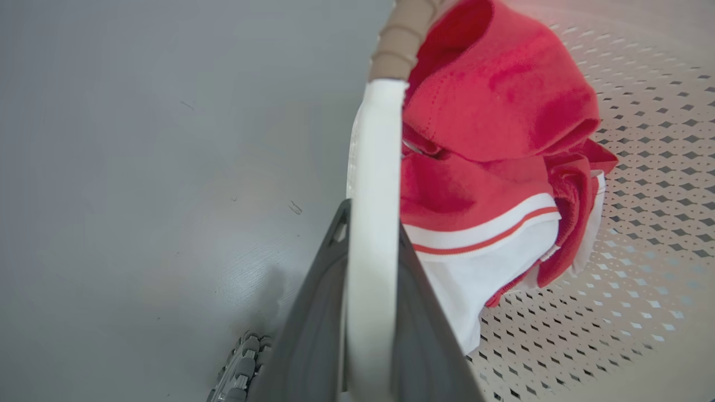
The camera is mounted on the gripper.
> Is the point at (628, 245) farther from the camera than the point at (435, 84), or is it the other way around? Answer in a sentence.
The point at (628, 245) is the more distant one.
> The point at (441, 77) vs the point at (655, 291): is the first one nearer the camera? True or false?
True.
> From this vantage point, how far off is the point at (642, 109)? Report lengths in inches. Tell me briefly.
Close to 7.8 inches.
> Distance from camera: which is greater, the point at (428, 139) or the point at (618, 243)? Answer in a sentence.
That would be the point at (618, 243).
